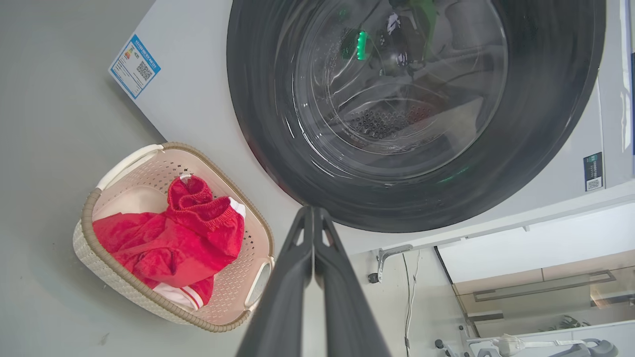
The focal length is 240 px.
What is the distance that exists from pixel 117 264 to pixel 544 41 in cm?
51.7

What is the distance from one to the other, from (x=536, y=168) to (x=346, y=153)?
263 mm

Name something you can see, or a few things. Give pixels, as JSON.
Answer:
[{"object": "clothes", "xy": [168, 238]}, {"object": "basket", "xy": [99, 198]}, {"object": "door", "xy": [416, 109]}]

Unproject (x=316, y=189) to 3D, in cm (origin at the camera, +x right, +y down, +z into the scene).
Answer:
(-0.2, 2.4, 41.1)

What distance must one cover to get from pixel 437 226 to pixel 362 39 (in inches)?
12.10

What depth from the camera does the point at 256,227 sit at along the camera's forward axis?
1.541 feet

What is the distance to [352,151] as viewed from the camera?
0.418 metres

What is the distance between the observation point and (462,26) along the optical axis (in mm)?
297

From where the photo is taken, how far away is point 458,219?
371 millimetres

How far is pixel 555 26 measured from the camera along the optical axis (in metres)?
0.231

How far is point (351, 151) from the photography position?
1.373 ft

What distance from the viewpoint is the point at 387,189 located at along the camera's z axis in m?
0.397

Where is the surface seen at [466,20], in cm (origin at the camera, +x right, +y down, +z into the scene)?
(18.4, -19.4, 29.2)

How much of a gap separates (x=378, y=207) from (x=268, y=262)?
220 mm

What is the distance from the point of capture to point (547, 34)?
24.3cm
